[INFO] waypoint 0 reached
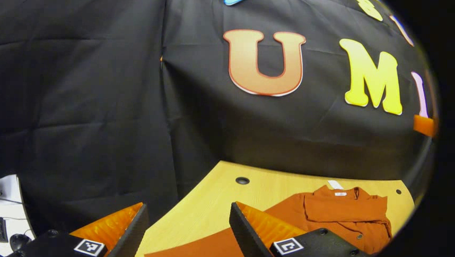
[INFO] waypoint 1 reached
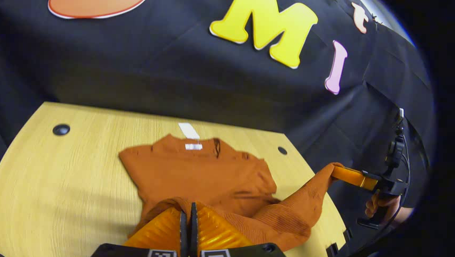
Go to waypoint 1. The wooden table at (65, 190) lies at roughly 200 millimeters from the camera.
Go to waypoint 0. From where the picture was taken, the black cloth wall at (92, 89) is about 467 millimeters away.
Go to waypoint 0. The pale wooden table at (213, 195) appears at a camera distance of 496 millimeters.
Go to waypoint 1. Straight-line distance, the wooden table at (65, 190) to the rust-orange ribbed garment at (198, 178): 313 millimeters.
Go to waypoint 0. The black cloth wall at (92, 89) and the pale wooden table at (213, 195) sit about 612 millimeters from each other.
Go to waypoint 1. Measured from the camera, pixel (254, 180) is 456 millimeters away.
